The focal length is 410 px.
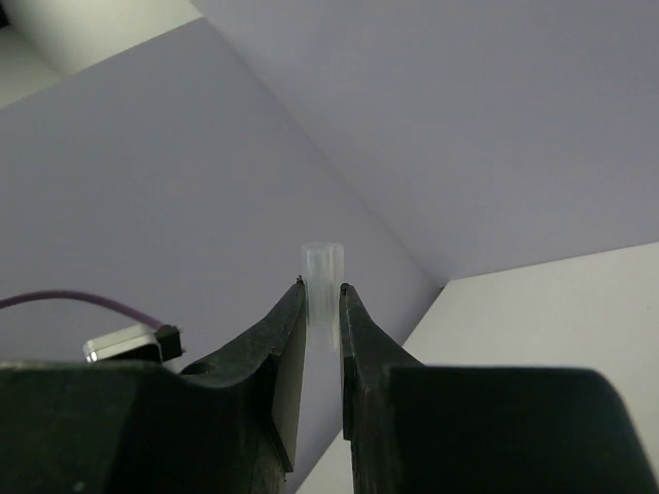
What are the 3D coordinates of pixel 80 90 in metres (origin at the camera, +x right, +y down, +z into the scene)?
(-0.486, -0.291, 0.754)

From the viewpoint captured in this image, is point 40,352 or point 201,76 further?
point 201,76

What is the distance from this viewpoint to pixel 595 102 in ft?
1.759

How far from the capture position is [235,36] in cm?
89.3

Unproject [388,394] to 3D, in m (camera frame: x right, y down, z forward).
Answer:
(0.004, 0.013, 0.034)

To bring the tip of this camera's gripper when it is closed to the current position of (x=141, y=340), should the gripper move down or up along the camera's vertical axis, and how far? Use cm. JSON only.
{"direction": "down", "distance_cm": 4.3}

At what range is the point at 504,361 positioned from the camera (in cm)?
63.3

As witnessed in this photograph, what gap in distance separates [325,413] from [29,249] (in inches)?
24.55

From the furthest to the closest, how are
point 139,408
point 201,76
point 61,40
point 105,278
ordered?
point 61,40, point 201,76, point 105,278, point 139,408

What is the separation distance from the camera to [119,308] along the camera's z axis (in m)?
0.698

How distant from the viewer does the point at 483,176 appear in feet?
2.405

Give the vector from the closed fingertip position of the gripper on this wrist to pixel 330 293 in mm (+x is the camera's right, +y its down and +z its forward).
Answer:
(3, -1, -3)

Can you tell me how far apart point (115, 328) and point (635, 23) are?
85.6 centimetres

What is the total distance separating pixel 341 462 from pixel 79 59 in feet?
5.356

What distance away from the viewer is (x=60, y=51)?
1.539 m

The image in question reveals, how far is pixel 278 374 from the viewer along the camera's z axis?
0.079 m

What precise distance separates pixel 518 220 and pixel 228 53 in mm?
728

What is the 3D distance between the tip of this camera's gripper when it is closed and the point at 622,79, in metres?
0.551

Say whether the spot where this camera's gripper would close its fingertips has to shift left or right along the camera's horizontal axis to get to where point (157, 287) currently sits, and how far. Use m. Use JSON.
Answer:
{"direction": "left", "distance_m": 0.329}

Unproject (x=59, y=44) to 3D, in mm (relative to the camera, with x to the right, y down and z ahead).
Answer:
(-1052, -751, 1505)

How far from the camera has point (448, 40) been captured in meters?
0.605

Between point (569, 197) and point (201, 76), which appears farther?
point (201, 76)

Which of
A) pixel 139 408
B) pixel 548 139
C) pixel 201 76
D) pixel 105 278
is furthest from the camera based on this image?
pixel 201 76

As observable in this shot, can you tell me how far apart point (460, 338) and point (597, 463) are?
0.788 metres

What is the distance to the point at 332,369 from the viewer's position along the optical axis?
872 millimetres

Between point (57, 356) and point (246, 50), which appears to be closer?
point (57, 356)

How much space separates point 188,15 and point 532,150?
81.9 centimetres
